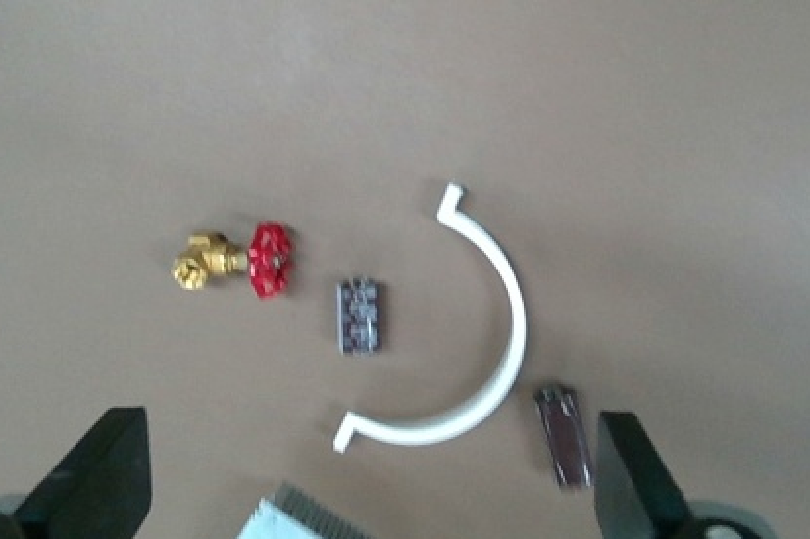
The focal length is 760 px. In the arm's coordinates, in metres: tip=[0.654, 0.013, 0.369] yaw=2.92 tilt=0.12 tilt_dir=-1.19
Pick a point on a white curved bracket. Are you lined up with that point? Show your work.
White curved bracket: pixel (459, 420)
Going straight down, the gripper lands at: (442, 258)
Error right in the image ~ 0.011 m
Error up in the image ~ -0.108 m
Image right, in the arm's axes = (cos(yaw), sin(yaw)) = (cos(2.92), sin(2.92)) = (-0.976, 0.220)
Image up, in the arm's axes = (-sin(yaw), cos(yaw)) = (-0.220, -0.976)
Move = error right * image right + error up * image up = 0.011 * (-0.976, 0.220) + (-0.108) * (-0.220, -0.976) = (0.013, 0.108) m
Goal = tip + move = (0.654, 0.013) + (0.013, 0.108) = (0.667, 0.121) m
Length of the move = sqrt(0.013**2 + 0.108**2) = 0.109 m
Lined up (within 0.02 m)? 0.109 >= 0.02, so no
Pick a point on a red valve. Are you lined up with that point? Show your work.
Red valve: pixel (271, 244)
Going straight down, the gripper lands at: (442, 258)
Error right in the image ~ -0.112 m
Error up in the image ~ 0.015 m
Image right, in the arm's axes = (cos(yaw), sin(yaw)) = (cos(2.92), sin(2.92)) = (-0.976, 0.220)
Image up, in the arm's axes = (-sin(yaw), cos(yaw)) = (-0.220, -0.976)
Move = error right * image right + error up * image up = -0.112 * (-0.976, 0.220) + 0.015 * (-0.220, -0.976) = (0.106, -0.039) m
Goal = tip + move = (0.654, 0.013) + (0.106, -0.039) = (0.760, -0.026) m
Length of the move = sqrt(0.106**2 + (-0.039)**2) = 0.113 m
Lined up (within 0.02 m)? 0.113 >= 0.02, so no
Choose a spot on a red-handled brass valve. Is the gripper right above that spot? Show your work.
Red-handled brass valve: pixel (210, 255)
Going straight down, the gripper lands at: (442, 258)
Error right in the image ~ -0.157 m
Error up in the image ~ 0.006 m
Image right, in the arm's axes = (cos(yaw), sin(yaw)) = (cos(2.92), sin(2.92)) = (-0.976, 0.220)
Image up, in the arm's axes = (-sin(yaw), cos(yaw)) = (-0.220, -0.976)
Move = error right * image right + error up * image up = -0.157 * (-0.976, 0.220) + 0.006 * (-0.220, -0.976) = (0.152, -0.040) m
Goal = tip + move = (0.654, 0.013) + (0.152, -0.040) = (0.806, -0.027) m
Length of the move = sqrt(0.152**2 + (-0.040)**2) = 0.157 m
Lined up (within 0.02 m)? 0.157 >= 0.02, so no
